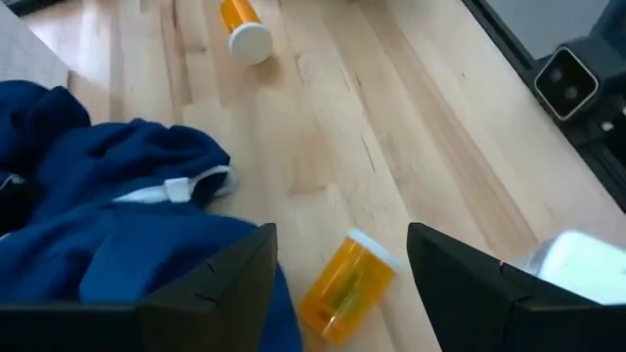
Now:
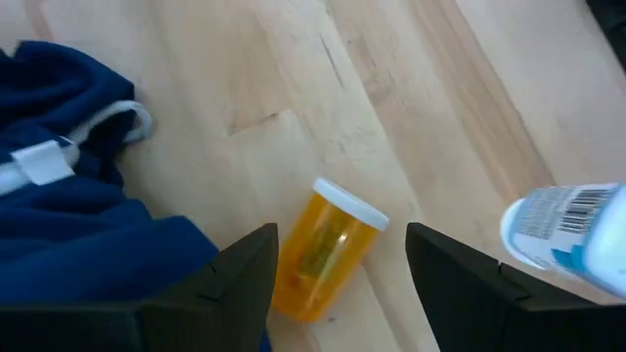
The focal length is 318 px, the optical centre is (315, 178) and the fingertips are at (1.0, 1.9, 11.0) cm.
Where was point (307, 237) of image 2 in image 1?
[337, 276]
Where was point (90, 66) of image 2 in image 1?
[208, 141]
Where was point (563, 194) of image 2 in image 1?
[535, 247]
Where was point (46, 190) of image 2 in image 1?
[175, 205]
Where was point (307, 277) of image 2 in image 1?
[333, 311]
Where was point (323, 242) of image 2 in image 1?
[348, 282]
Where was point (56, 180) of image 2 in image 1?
[179, 201]
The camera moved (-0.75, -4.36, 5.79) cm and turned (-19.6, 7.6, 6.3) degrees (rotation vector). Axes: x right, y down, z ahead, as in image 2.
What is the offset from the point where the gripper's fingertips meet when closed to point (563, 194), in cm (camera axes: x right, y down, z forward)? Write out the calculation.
Match in image 1: (535, 247)
Lens distortion: small
With the camera's turn undone = (535, 247) rotated by (19.6, -7.6, -6.3) degrees = (477, 115)
Disparity in x = 477 - 563 = -86 px
Pixels from centre = 477 - 315 = 162 px
Depth = (focal length * move right - pixels from centre * move ahead) / disparity = (318 * (-0.75) - 162 * 5.79) / (-86) = (-238.5 - 937.98) / (-86) = -1176.48 / (-86) = 13.7 cm
Right of the camera ~ 10.9 cm
Down from the camera ~ 0.7 cm
Offset = (right, down, depth) - fingertips = (10.9, 0.7, 13.7) - (1.0, 1.9, 11.0) = (9.9, -1.2, 2.7) cm
Is that point where the fingertips would close? no
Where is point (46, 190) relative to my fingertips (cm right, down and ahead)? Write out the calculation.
Match in image 1: (175, 205)
Lens distortion: small
With the camera's turn undone = (175, 205) rotated by (19.6, -7.6, -6.3) degrees = (115, 112)
Disparity in y = 112 - 190 = -78 px
Pixels from centre = 112 - 178 = -66 px
Depth = (focal length * move down - pixels from centre * move ahead) / disparity = (318 * (-4.36) - (-66) * 5.79) / (-78) = (-1386.48 - (-382.14)) / (-78) = -1004.34 / (-78) = 12.9 cm
Right of the camera ~ -11.1 cm
Down from the camera ~ 0.5 cm
Offset = (right, down, depth) - fingertips = (-11.1, 0.5, 12.9) - (1.0, 1.9, 11.0) = (-12.1, -1.4, 1.9) cm
Is that point where the fingertips would close? no
